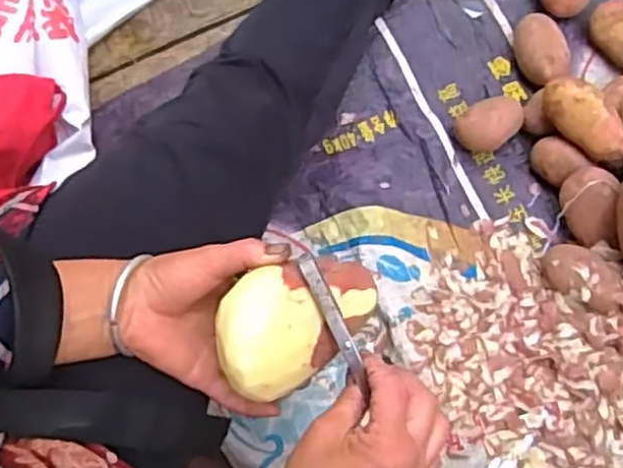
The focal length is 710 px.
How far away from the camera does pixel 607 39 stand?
2.780ft

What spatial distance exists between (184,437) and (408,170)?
44.2 cm

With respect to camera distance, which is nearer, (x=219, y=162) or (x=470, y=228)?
(x=219, y=162)

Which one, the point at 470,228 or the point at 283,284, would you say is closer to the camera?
the point at 283,284

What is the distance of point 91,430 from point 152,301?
8.8cm

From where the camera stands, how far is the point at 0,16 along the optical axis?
35.24 inches

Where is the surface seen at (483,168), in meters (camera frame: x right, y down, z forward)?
(0.209, -0.079, 0.854)

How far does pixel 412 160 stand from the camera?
2.787ft

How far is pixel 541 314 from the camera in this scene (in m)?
0.78

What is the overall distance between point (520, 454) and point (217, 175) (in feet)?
1.46

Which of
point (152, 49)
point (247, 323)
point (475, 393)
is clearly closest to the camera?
point (247, 323)

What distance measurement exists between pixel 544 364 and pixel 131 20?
65.4cm

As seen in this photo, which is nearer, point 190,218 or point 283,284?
point 283,284

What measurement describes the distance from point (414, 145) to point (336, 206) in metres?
0.12

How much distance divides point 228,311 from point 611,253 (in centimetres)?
50.8

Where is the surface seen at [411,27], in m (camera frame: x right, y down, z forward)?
(0.127, -0.261, 0.901)

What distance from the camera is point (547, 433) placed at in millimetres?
757

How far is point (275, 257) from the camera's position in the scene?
46.6 cm

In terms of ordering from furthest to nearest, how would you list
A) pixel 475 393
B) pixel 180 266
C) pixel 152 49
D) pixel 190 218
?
1. pixel 152 49
2. pixel 475 393
3. pixel 190 218
4. pixel 180 266

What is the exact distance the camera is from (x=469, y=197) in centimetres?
84.5

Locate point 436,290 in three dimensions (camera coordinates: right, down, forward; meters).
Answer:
(0.145, 0.065, 0.815)

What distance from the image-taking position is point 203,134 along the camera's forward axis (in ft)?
1.99

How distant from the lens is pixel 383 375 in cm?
44.7
